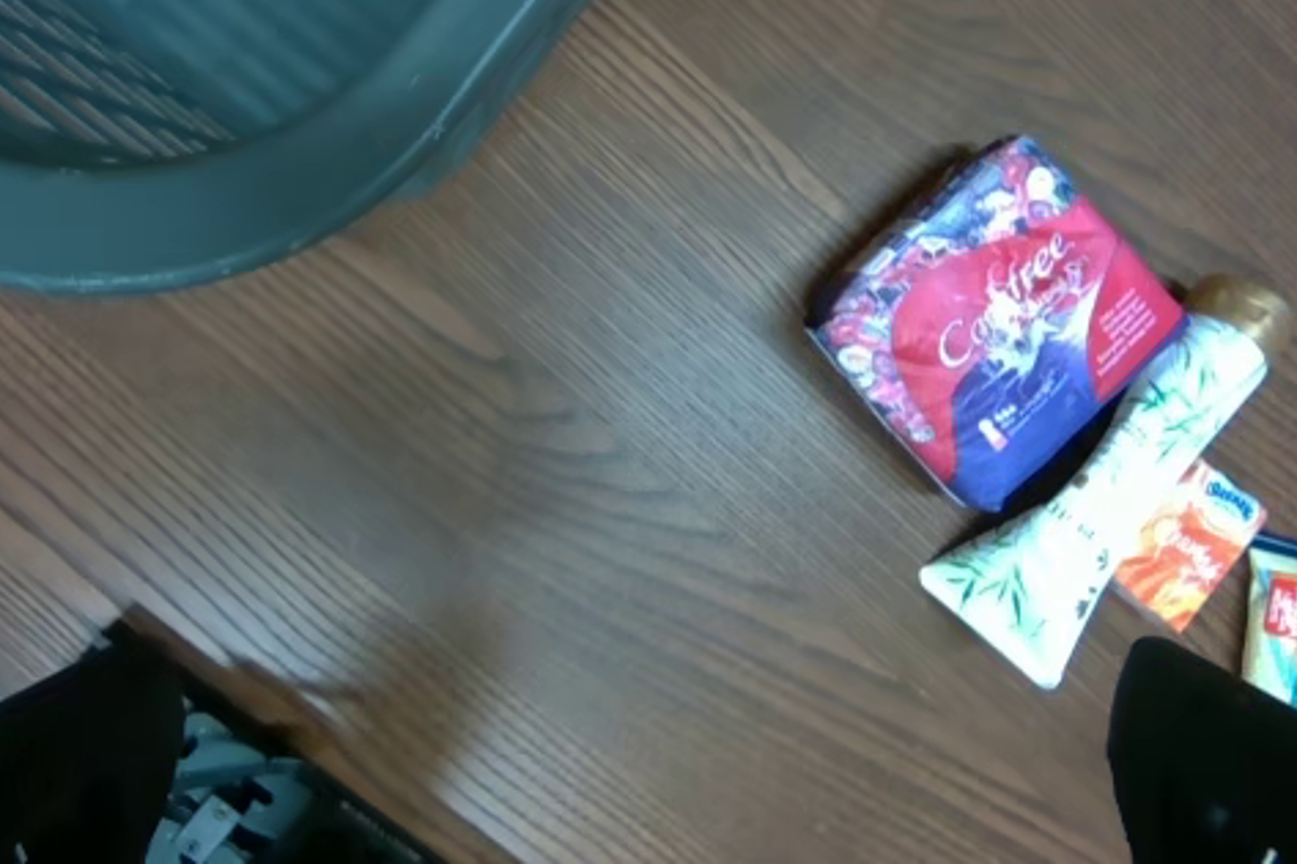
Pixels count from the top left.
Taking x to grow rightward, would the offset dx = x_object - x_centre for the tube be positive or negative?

Positive.

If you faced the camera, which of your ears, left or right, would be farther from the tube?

Right.

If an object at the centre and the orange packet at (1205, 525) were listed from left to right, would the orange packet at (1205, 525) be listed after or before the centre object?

After.

